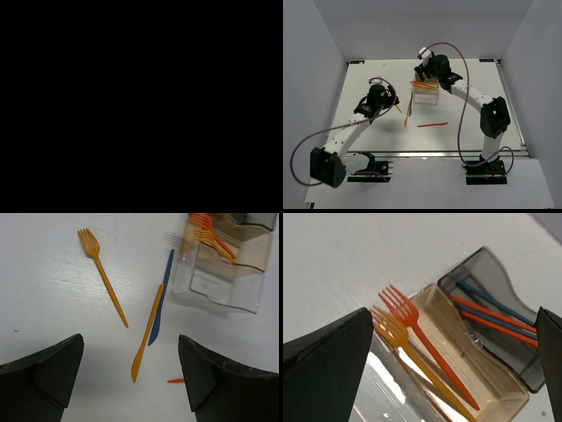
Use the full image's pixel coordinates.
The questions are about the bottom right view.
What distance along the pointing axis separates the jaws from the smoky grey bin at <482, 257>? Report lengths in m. 0.183
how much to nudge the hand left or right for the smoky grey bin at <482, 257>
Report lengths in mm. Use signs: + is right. +25
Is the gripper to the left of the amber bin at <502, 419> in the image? Yes.
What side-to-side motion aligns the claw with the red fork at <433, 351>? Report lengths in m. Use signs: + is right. -0.030
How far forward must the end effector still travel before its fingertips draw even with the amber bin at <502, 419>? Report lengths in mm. 7
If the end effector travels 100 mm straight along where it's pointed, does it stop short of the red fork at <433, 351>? No.
